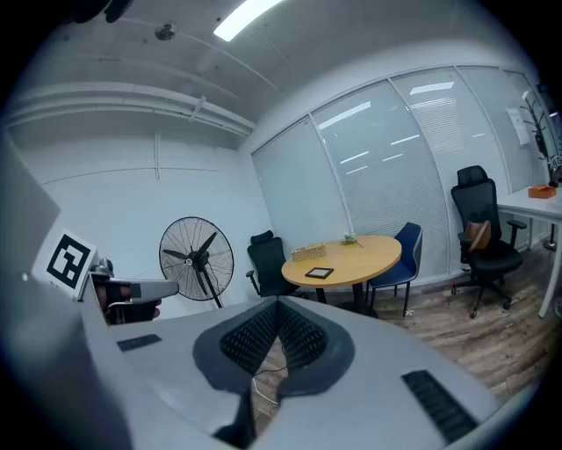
Query: Which lies at the greater depth: the spot at pixel (340,301) or the spot at pixel (178,184)?
[A] the spot at pixel (178,184)
[B] the spot at pixel (340,301)
Result: [B]
Query: Which lies at the greater depth: the spot at pixel (215,148) or the spot at pixel (207,294)?
[A] the spot at pixel (207,294)
[B] the spot at pixel (215,148)
Result: [B]
Query: Which lies at the greater depth: the spot at pixel (300,118) or the spot at pixel (402,272)?
[A] the spot at pixel (300,118)
[B] the spot at pixel (402,272)
Result: [A]
